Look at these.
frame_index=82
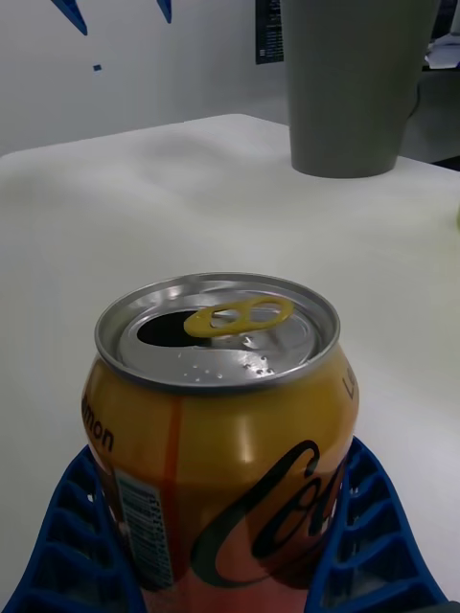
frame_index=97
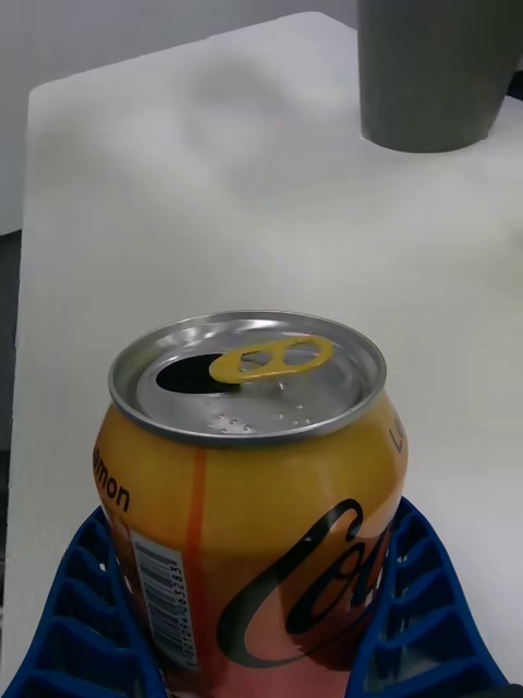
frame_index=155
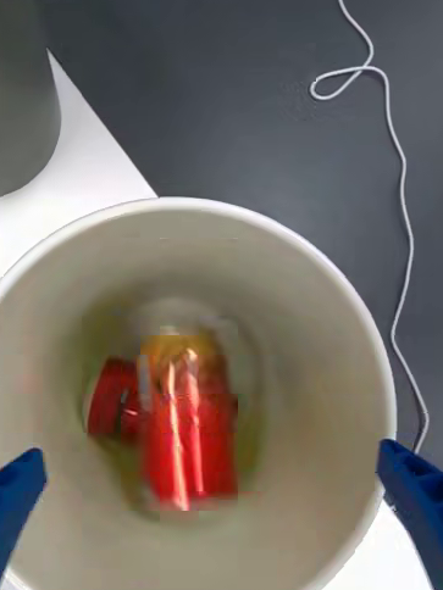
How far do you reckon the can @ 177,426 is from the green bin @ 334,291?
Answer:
139 mm
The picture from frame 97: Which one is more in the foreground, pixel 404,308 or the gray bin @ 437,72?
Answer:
pixel 404,308
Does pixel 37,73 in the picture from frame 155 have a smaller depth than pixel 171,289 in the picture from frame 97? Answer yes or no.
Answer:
yes
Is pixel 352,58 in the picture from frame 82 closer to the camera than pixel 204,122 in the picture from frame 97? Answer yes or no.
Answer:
yes
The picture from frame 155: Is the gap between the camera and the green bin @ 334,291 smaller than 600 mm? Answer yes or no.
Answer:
yes
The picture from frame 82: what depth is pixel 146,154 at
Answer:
755 mm
